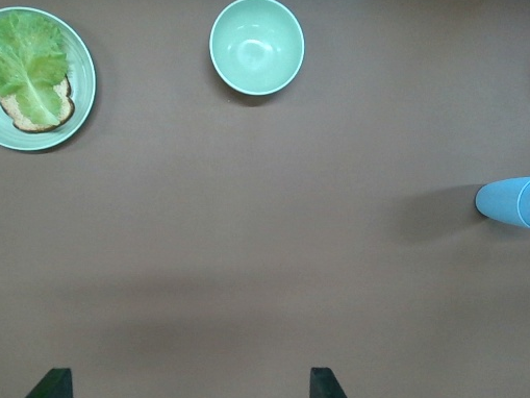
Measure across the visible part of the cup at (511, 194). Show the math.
True span ≈ 7.0 cm
Edge pixels: (511, 178), (511, 224)
Span in the image = 224 - 178 = 46 px
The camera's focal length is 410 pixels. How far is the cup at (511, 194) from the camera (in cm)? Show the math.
Depth = focal length · true span / span in the image = 410 · 7.0 / 46 = 62.4 cm
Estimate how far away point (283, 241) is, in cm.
65.2
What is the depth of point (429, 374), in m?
0.697
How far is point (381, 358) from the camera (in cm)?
68.7
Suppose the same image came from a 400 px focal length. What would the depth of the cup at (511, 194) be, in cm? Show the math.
Depth = focal length · true span / span in the image = 400 · 7.0 / 46 = 60.9 cm
